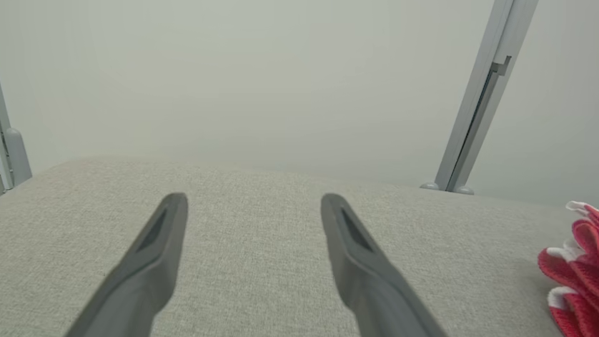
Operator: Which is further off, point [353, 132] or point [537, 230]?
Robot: Point [353, 132], it's more distant.
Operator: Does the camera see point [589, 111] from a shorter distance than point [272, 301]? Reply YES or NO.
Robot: NO
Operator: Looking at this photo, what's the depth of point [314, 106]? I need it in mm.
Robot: The camera is 716 millimetres from point [314, 106].
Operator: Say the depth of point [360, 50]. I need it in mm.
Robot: It's 665 millimetres away.
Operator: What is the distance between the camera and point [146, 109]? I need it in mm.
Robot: Point [146, 109] sits about 745 millimetres away.
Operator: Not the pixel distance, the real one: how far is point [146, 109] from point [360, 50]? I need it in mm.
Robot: roughly 462 millimetres
